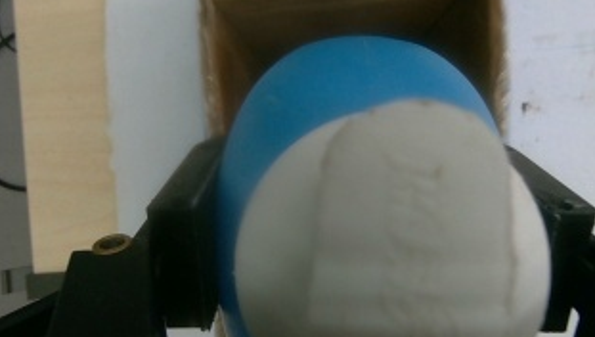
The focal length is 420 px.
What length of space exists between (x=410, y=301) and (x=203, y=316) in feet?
0.139

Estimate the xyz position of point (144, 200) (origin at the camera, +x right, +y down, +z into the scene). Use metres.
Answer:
(-0.116, 0.024, 0.320)

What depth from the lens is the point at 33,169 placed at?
0.342 m

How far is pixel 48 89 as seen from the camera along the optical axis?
338mm

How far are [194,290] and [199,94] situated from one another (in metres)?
0.252

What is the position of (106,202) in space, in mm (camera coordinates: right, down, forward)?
(-151, 26, 334)

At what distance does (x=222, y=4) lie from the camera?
0.142m

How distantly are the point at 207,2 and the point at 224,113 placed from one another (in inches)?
1.49

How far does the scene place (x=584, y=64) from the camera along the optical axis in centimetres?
28.3

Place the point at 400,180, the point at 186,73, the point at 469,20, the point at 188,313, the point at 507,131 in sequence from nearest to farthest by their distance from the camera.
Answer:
the point at 400,180, the point at 188,313, the point at 469,20, the point at 507,131, the point at 186,73

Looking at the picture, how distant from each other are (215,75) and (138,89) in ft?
0.660

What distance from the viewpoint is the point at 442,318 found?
55 mm

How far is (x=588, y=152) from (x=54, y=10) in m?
0.421

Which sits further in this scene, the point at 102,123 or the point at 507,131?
the point at 102,123

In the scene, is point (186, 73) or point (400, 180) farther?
point (186, 73)

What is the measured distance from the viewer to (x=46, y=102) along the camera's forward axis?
0.339m

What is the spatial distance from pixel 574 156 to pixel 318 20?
0.231 m

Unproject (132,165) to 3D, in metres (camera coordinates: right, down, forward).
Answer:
(-0.125, -0.002, 0.321)

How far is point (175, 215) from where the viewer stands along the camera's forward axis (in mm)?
75

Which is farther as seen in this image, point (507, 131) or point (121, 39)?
point (121, 39)

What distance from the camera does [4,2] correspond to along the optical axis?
3.333 ft

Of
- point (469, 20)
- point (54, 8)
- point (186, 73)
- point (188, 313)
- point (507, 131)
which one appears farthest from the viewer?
point (54, 8)

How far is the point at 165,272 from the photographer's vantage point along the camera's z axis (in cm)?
7.8
